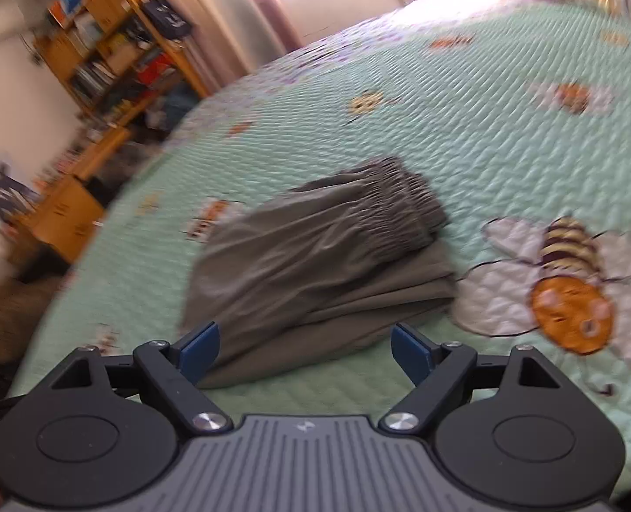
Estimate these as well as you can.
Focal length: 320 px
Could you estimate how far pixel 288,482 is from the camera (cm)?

I'd estimate 4.2 cm.

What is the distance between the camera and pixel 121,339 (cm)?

It's roughly 39.8 cm from the lens.

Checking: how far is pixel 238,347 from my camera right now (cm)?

I'd say 26.2 cm.

